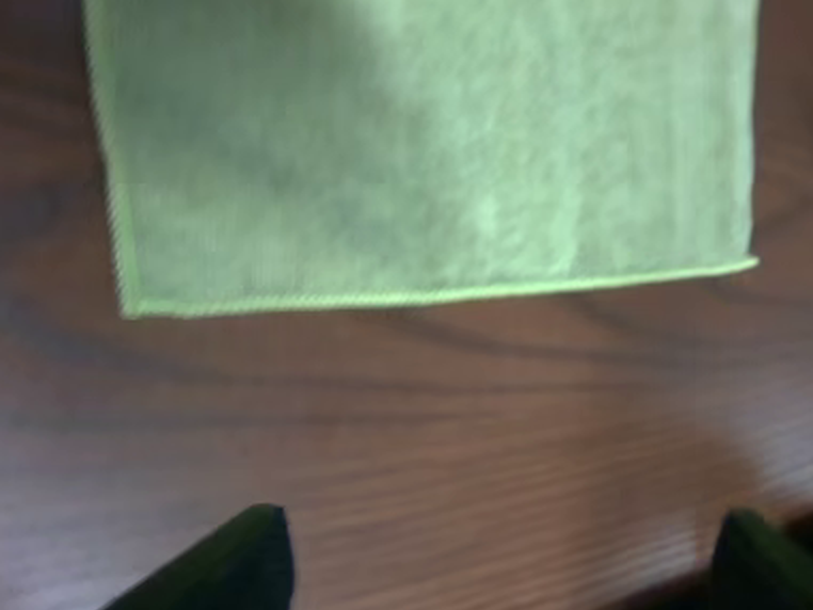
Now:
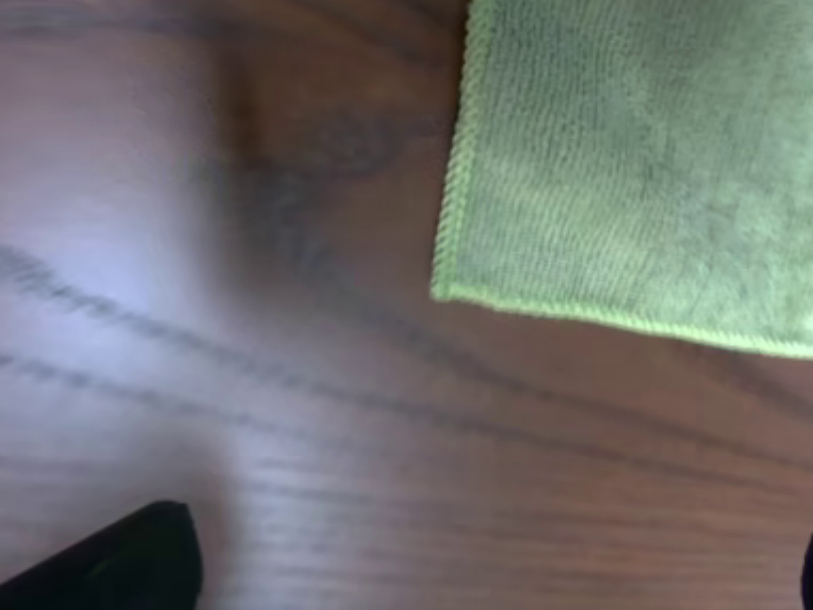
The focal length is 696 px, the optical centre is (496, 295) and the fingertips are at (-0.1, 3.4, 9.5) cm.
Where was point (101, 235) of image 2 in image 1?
out of view
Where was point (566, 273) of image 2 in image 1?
[238, 274]
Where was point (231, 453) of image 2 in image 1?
out of view
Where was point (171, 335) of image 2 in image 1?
out of view
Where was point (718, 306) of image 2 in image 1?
[368, 273]
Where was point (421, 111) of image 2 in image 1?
[72, 173]
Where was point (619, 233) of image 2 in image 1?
[270, 233]
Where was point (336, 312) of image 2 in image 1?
[40, 351]
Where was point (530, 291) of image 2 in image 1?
[212, 294]
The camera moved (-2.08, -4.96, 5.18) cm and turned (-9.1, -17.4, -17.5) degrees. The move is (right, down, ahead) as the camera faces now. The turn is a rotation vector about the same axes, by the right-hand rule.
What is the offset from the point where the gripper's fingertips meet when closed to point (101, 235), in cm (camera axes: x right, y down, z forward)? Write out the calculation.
Match in image 1: out of view, so can't triangulate
Depth by eye: about 14.3 cm
Right of the camera = (x - centre x) * depth / focal length = (101 - 496) * 14.3 / 696 = -8.1 cm
Down from the camera = (y - centre y) * depth / focal length = (235 - 295) * 14.3 / 696 = -1.2 cm
From the fingertips = (right, down, depth) - fingertips = (-8.1, -1.2, 14.3) - (-0.1, 3.4, 9.5) = (-8.0, -4.6, 4.8) cm
If I closed now, would that point be between the fingertips? no
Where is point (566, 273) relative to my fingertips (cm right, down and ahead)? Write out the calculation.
Match in image 1: (238, 274)
Lens distortion: small
Corrected for the turn = (238, 274) rotated by (9.1, 17.4, 17.5) degrees = (488, 124)
Disparity in y = 124 - 273 = -149 px
Pixels from centre = 124 - 295 = -171 px
Depth = (focal length * move down - pixels from centre * move ahead) / disparity = (696 * (-4.96) - (-171) * 5.18) / (-149) = (-3452.16 - (-885.78)) / (-149) = -2566.38 / (-149) = 17.2 cm
Right of the camera = (x - centre x) * depth / focal length = (566 - 496) * 17.2 / 696 = 1.7 cm
Down from the camera = (y - centre y) * depth / focal length = (273 - 295) * 17.2 / 696 = -0.5 cm
From the fingertips = (right, down, depth) - fingertips = (1.7, -0.5, 17.2) - (-0.1, 3.4, 9.5) = (1.8, -3.9, 7.7) cm
If I closed now, would that point be between the fingertips? no
